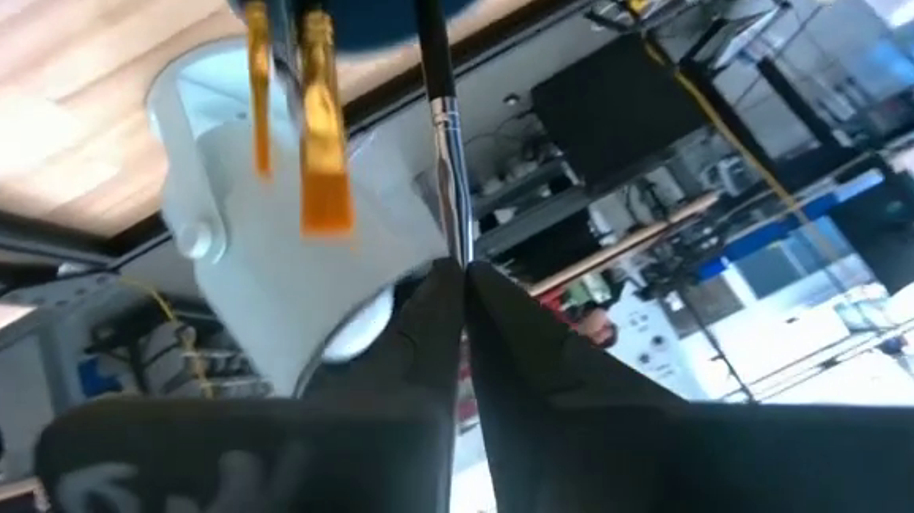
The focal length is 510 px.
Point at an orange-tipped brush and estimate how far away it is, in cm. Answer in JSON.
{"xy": [328, 214], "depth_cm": 13.1}
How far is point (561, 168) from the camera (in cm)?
269.0
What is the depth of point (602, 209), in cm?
272.8
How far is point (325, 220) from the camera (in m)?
0.130
